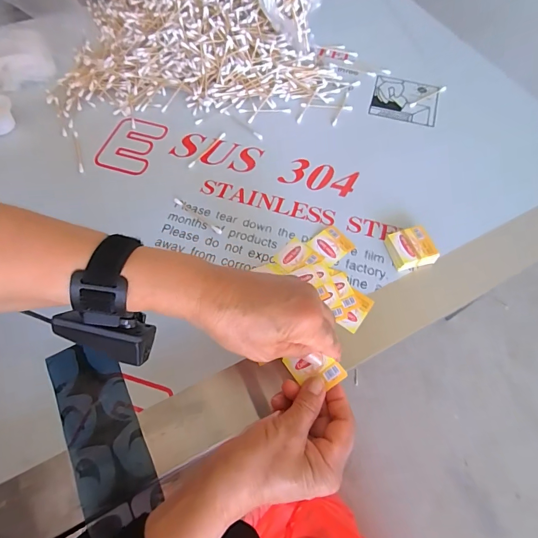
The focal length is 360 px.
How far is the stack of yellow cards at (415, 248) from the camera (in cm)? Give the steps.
Edge pixels: (390, 257), (432, 240)
Actual span: about 5.1 cm
Span in the image = sqrt((432 - 390)^2 + (257 - 240)^2) = 45 px
Distance = focal length * actual span / span in the image = 360 * 5.1 / 45 = 40.8 cm
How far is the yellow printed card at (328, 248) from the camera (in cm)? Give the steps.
Edge pixels: (318, 232), (343, 258)
Actual span: about 4.0 cm
Span in the image = sqrt((343 - 318)^2 + (258 - 232)^2) = 36 px
Distance = focal length * actual span / span in the image = 360 * 4.0 / 36 = 40.0 cm
